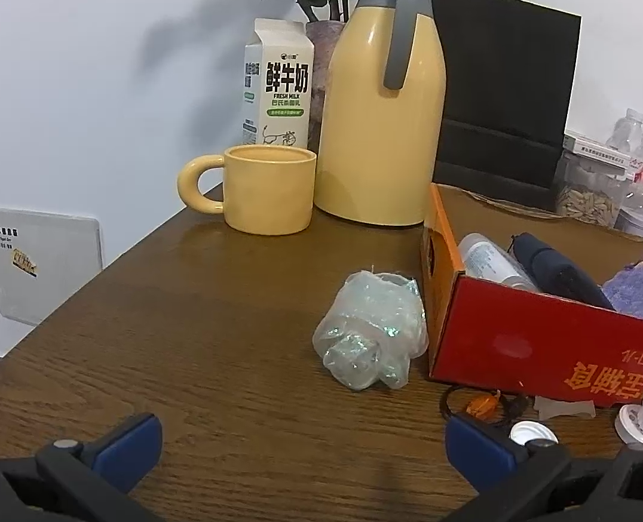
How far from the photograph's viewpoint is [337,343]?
237 millimetres

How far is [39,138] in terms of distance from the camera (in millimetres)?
819

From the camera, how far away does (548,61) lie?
520mm

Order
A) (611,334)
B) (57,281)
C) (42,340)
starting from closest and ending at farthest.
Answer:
(611,334), (42,340), (57,281)

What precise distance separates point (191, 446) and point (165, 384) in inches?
1.98

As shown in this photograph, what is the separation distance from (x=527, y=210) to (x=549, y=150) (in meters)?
0.205

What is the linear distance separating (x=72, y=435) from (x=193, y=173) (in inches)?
12.44

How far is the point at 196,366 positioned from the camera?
253 mm

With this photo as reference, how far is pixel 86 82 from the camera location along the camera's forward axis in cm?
75.6

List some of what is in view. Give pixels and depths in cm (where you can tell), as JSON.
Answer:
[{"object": "yellow jug", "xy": [379, 111], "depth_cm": 45.6}, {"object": "crumpled clear plastic bag", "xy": [373, 329]}]

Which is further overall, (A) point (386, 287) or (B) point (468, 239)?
(B) point (468, 239)

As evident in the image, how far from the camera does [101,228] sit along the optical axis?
2.892 ft

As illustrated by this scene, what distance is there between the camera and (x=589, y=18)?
0.569m

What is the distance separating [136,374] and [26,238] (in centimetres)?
91.7

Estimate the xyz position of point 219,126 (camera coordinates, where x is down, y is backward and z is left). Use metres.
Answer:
(-0.242, -0.759, 0.179)

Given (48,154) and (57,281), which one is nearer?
(48,154)

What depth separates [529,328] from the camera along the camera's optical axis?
22.9cm

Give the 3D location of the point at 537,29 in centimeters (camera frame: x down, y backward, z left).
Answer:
(-32.9, -50.9, -29.9)
